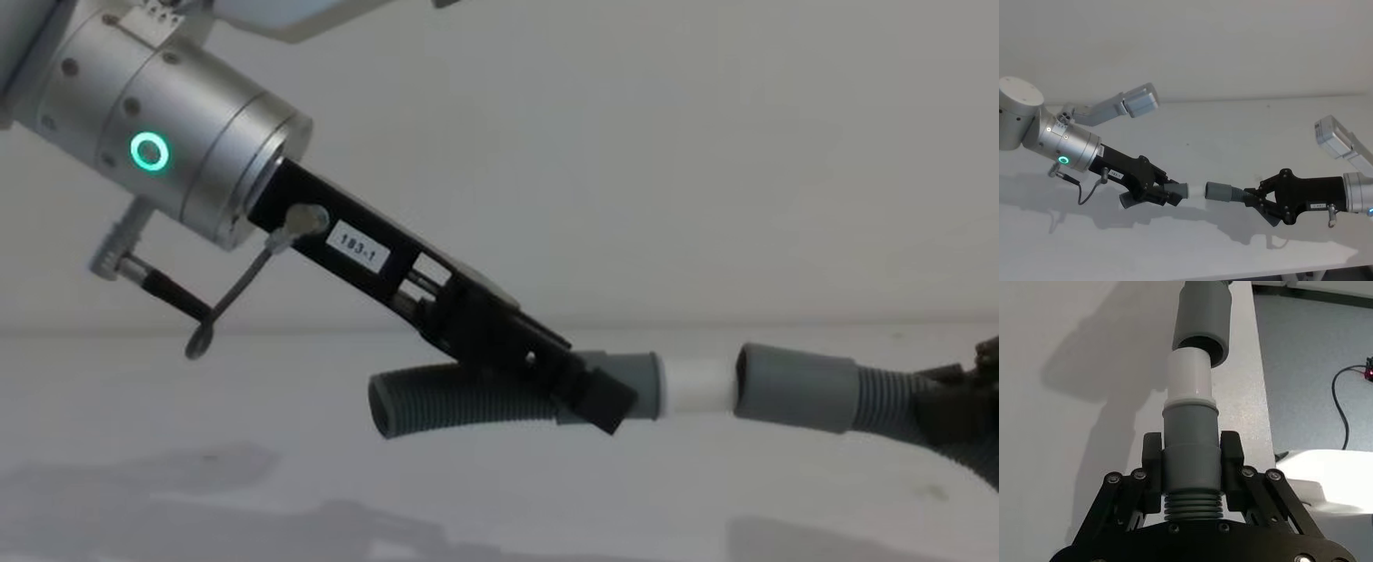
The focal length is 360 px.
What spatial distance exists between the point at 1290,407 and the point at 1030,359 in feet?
3.096

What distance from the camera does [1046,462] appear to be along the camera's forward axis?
23.5 cm

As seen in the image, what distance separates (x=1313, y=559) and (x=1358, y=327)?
4.869 ft

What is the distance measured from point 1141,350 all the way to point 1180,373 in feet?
0.504

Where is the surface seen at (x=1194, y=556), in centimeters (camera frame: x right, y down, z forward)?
(0.3, 3.8, 10.3)

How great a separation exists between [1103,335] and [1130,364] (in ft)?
0.118

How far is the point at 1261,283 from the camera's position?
1.235m

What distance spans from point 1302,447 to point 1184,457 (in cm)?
96.4

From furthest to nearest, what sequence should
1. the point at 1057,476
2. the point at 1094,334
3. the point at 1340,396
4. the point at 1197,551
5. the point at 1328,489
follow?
the point at 1340,396 → the point at 1328,489 → the point at 1094,334 → the point at 1057,476 → the point at 1197,551

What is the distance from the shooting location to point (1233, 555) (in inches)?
4.10

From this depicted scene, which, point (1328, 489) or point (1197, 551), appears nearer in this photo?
point (1197, 551)

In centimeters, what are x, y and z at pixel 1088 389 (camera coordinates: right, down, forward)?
(-7.5, -2.5, 27.2)

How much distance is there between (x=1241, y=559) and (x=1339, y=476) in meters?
0.778

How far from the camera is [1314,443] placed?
3.517 ft

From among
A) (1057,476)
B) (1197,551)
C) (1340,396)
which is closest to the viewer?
(1197,551)

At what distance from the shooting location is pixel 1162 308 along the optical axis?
0.340 metres

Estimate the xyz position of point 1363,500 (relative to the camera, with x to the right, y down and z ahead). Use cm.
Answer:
(38.7, 17.3, 79.1)

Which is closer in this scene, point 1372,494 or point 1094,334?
point 1094,334

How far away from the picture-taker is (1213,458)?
0.151m

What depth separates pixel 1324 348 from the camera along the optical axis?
1.266 m

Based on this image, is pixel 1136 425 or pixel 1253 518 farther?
pixel 1136 425

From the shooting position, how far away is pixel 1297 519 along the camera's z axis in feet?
0.416

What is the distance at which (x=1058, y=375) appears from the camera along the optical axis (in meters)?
0.268
